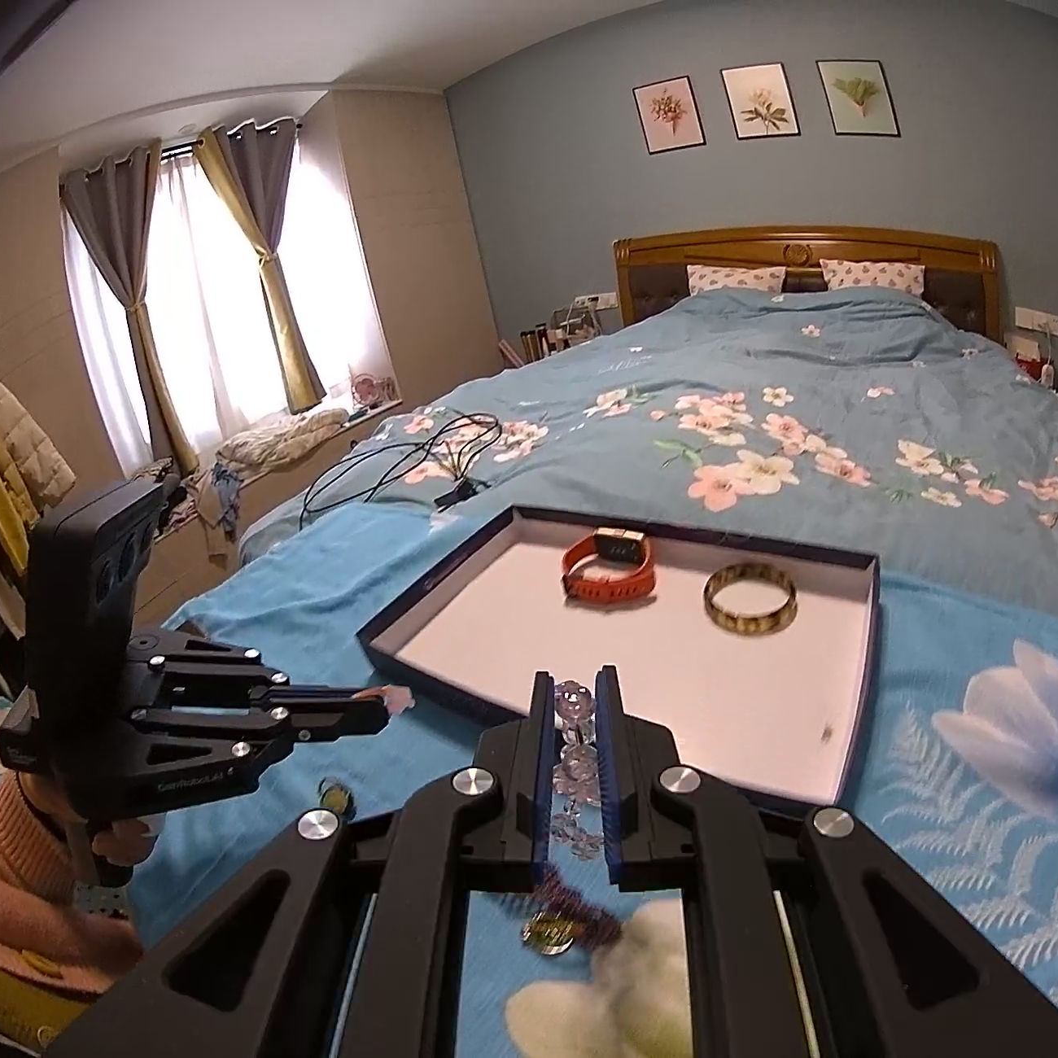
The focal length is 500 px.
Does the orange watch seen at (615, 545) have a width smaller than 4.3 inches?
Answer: Yes
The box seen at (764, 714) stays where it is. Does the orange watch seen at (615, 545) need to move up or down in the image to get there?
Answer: Down
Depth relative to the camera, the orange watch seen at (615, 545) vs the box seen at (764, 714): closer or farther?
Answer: Farther
